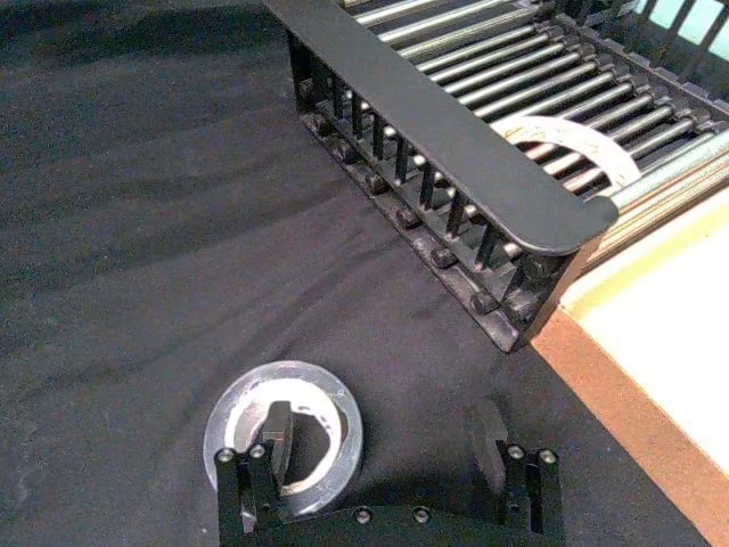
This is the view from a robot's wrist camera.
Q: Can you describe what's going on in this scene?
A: A gripper with black fingers reaches in from the bottom edge, with one finger over the hole of a roll of tape lying on dark cloth. At the upper right is a black-framed rack of metal rollers with a pale ring-shaped object on it. Beside the rack is a bright, flat surface with a tan edge.
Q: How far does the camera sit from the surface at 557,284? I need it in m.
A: ~0.160 m
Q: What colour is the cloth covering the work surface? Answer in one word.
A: Black
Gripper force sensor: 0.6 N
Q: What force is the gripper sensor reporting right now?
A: 0.6 N
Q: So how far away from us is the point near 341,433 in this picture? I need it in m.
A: ~0.163 m
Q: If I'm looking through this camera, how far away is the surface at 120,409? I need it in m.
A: ~0.195 m
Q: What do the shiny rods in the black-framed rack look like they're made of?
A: Metal
